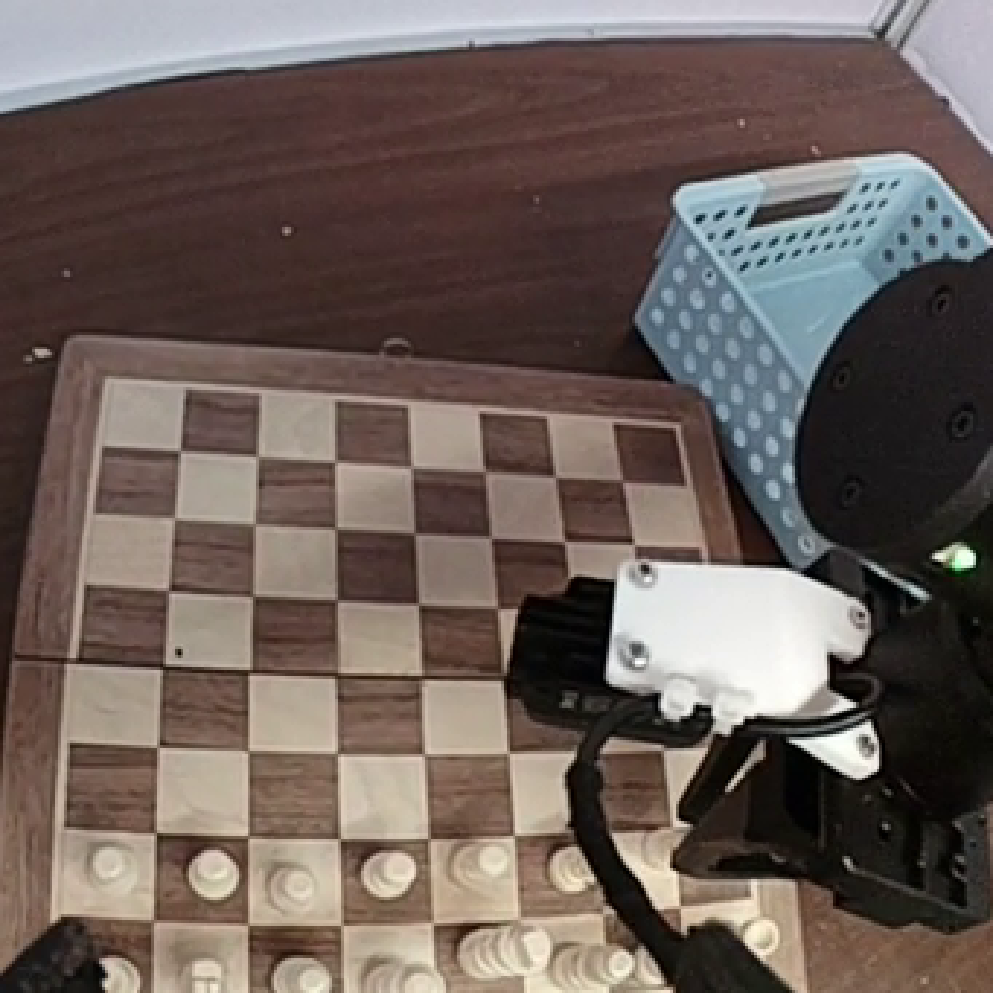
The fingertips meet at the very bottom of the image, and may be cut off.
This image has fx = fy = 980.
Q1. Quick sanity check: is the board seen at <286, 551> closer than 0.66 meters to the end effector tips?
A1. yes

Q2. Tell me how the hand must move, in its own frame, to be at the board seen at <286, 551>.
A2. 0.039 meters left, 0.091 meters down, 0.256 meters forward

